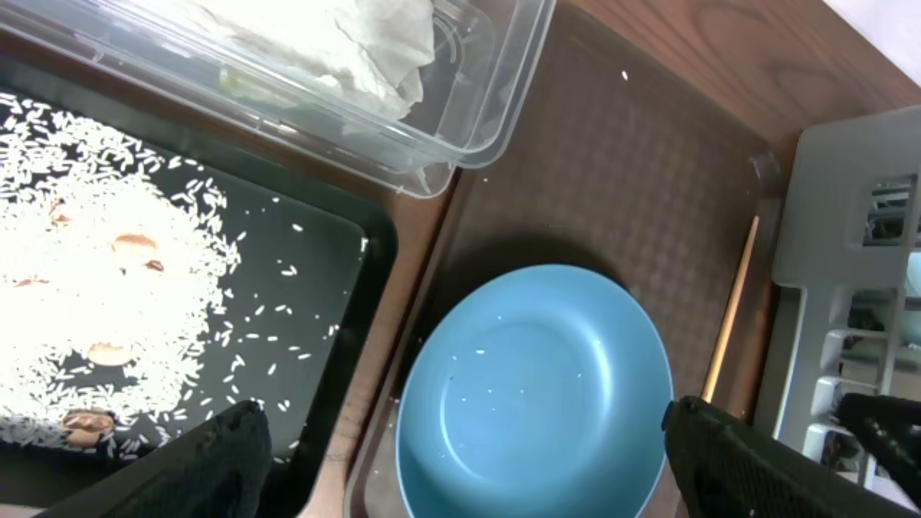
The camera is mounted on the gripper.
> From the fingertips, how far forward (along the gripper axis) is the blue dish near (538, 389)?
about 19.3 centimetres
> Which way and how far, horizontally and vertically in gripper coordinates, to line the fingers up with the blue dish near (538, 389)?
right 5.4 centimetres, down 16.1 centimetres
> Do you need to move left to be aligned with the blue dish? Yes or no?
no
